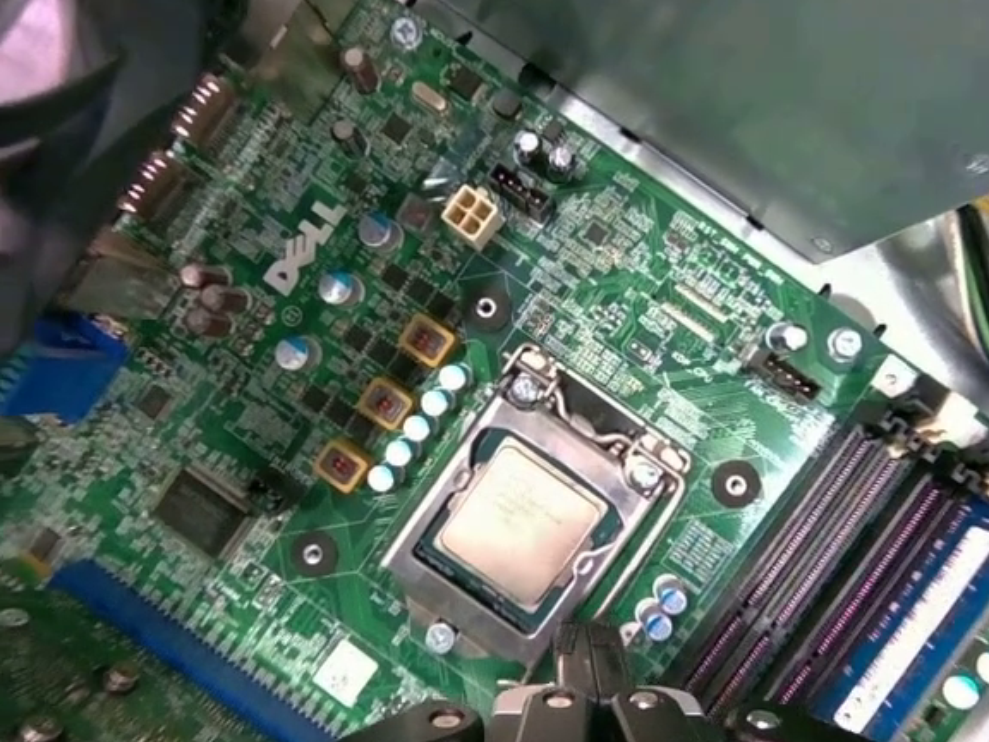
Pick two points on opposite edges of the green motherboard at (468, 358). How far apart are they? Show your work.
Physical span ≈ 16.0 cm
Opposite edges: (249, 673), (612, 152)
Apparent span = √((612 − 249)² + (673 − 152)²) = 635 px
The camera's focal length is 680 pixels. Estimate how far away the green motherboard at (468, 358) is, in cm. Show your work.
Distance from the camera = focal length × physical span / apparent span = 680 × 16.0 / 635 = 17.1 cm
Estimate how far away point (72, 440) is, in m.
0.172
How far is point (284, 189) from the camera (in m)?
0.171
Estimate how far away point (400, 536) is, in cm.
16.6
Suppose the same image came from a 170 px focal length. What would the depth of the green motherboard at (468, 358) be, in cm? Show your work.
Distance from the camera = focal length × physical span / apparent span = 170 × 16.0 / 635 = 4.3 cm
